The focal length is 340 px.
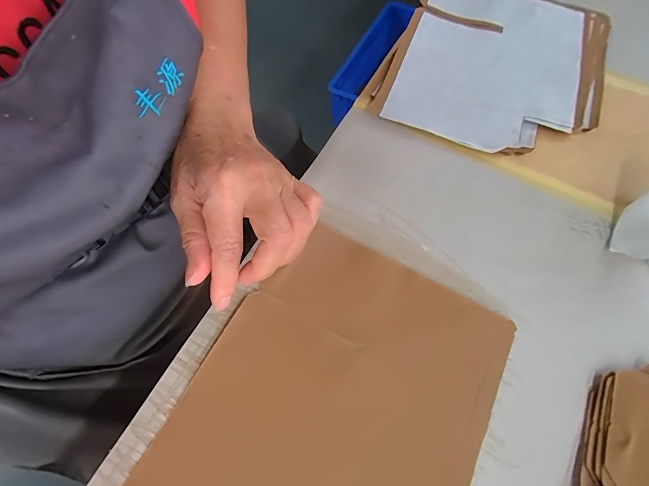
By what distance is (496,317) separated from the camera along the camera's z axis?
26.0cm

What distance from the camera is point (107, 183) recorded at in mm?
199

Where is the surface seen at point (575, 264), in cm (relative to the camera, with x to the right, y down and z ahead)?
(20.3, 1.7, 27.6)

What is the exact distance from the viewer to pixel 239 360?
0.251m

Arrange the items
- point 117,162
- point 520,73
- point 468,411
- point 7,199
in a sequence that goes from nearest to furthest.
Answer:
point 7,199, point 117,162, point 468,411, point 520,73

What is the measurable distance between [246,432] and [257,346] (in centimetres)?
5.5

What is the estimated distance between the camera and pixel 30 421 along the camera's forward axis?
314 millimetres

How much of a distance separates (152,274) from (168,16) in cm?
18.5

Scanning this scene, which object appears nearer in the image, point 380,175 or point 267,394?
point 267,394

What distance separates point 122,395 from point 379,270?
0.907 ft

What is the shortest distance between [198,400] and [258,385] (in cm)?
4.2

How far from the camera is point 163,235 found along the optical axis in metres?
0.270

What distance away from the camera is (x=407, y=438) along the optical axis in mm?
234

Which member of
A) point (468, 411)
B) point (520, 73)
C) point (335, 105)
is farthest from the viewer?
point (335, 105)

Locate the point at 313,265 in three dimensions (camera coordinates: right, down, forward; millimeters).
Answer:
(-9, 18, 275)

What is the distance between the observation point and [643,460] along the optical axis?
214 mm

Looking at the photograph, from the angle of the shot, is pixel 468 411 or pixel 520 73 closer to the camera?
pixel 468 411

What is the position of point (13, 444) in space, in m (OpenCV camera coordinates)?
(-0.287, 0.186, 0.319)

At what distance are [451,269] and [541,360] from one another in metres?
0.088

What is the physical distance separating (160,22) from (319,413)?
0.263 metres

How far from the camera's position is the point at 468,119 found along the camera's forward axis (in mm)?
322

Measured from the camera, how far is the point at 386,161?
318 mm
